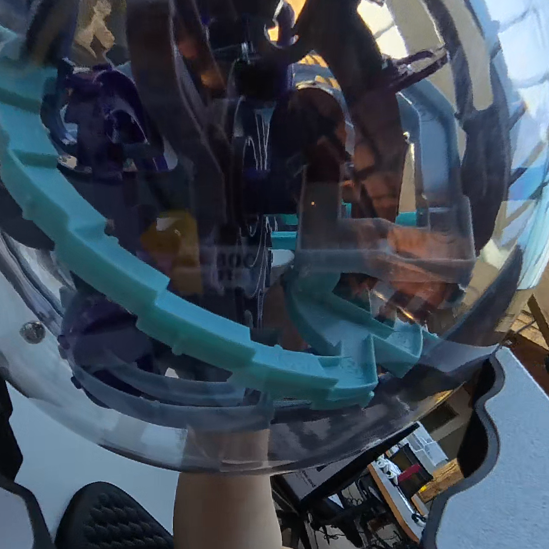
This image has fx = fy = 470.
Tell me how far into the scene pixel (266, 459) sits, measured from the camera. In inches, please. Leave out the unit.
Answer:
4.3
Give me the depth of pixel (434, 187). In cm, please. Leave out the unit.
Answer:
10.0
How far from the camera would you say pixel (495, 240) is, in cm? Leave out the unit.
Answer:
10.4
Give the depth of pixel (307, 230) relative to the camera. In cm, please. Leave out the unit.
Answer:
9.8
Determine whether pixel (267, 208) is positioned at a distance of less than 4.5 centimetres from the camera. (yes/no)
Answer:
No
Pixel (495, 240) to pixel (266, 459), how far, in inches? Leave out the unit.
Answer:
2.7
